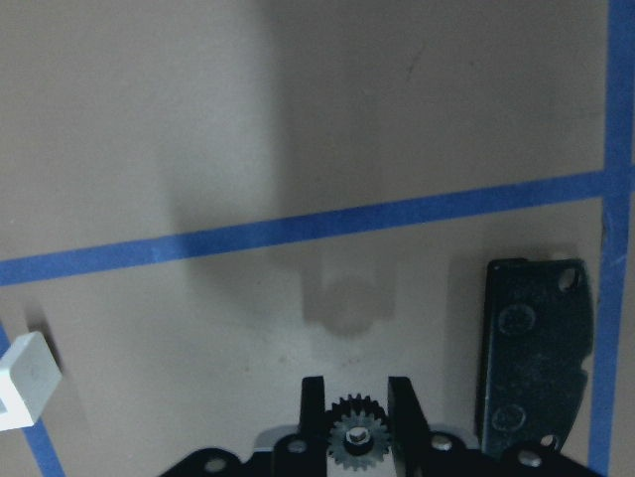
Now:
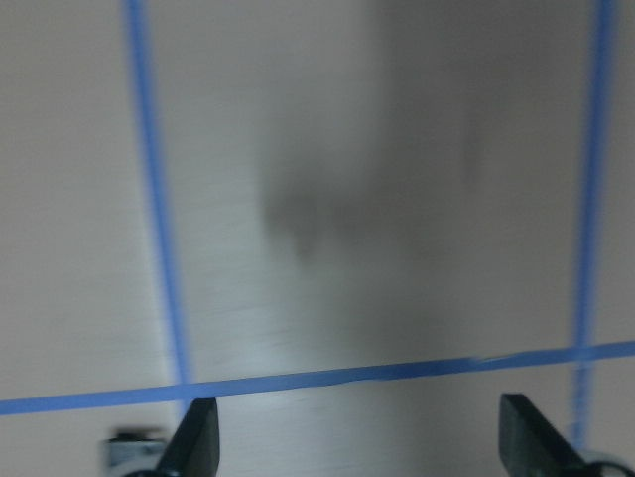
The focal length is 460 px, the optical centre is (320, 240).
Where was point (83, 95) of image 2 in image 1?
out of view
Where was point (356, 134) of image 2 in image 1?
out of view
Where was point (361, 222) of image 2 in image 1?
out of view
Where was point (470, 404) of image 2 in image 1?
out of view
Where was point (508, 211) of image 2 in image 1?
out of view
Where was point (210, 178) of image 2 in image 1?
out of view
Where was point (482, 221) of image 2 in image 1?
out of view
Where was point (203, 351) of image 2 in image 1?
out of view
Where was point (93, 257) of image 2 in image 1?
out of view
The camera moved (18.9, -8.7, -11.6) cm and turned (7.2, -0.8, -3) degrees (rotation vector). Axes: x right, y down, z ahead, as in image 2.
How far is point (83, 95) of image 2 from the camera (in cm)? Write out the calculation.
In image 1: out of view, so can't triangulate
Depth ≈ 24.8 cm
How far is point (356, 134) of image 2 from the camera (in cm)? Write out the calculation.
In image 1: out of view, so can't triangulate
Depth ≈ 25.3 cm
